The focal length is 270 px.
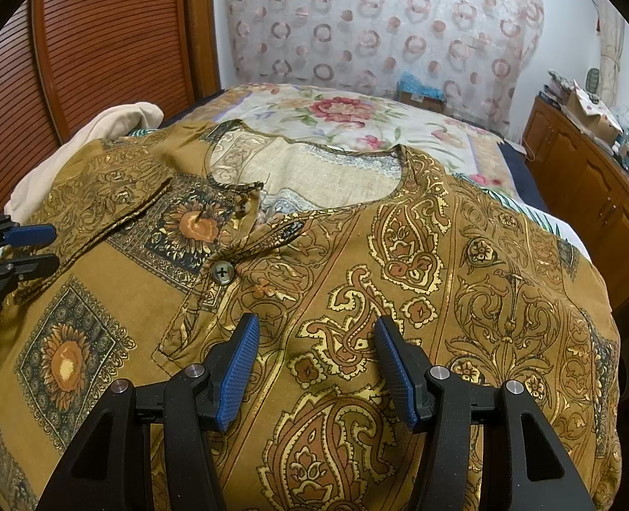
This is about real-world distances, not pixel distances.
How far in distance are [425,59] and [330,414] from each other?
199.8cm

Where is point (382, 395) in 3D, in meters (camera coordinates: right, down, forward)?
(0.026, 0.055, 0.092)

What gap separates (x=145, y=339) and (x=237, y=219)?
90mm

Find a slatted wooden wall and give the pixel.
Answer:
(106, 29)

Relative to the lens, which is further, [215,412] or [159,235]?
[159,235]

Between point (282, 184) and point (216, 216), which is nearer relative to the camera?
point (216, 216)

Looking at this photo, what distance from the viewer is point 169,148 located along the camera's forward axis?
22.1cm

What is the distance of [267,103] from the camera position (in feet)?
3.324

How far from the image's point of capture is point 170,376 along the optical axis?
10.0 centimetres

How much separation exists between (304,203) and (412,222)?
70 mm

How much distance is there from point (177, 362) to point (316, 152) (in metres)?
0.191

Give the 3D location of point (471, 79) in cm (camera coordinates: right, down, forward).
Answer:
(106.7, -119.1, 129.0)

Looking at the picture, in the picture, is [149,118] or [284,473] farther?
[149,118]

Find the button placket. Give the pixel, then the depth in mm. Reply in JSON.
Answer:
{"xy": [222, 271], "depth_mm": 132}

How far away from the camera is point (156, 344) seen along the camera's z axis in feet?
0.354

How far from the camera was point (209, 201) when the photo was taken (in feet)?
0.570

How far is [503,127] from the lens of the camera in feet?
4.664

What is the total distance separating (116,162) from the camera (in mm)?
212

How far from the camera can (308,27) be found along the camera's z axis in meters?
1.369
